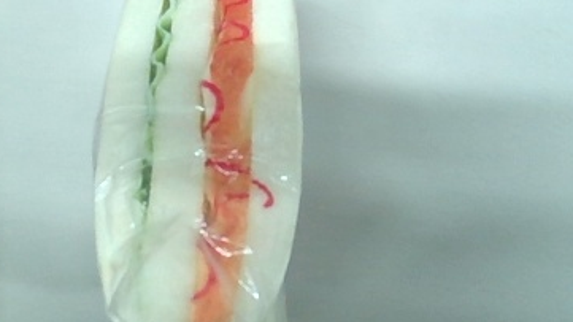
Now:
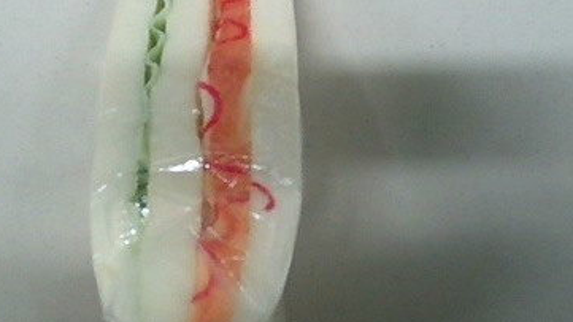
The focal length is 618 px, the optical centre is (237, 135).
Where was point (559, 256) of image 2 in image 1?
out of view
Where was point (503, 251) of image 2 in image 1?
[532, 316]
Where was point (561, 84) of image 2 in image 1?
out of view
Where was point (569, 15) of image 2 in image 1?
out of view
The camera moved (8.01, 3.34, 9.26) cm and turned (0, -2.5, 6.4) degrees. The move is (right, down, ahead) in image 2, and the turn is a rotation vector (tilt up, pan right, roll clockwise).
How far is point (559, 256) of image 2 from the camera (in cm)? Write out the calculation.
Match in image 1: out of view, so can't triangulate
Depth ≈ 20.3 cm
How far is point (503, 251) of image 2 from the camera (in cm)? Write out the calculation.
Match in image 1: (532, 316)
Lens distortion: small
Corrected for the turn = (532, 316) rotated by (0, 2.5, -6.4) degrees = (585, 284)
Disparity in x = 585 − 503 = 82 px
Pixels from centre = 585 − 237 = 348 px
Depth = (focal length × move right − pixels from centre × move ahead) / disparity = (618 × 8.01 − 348 × 9.26) / 82 = (4950.18 − 3222.48) / 82 = 1727.7 / 82 = 21.1 cm
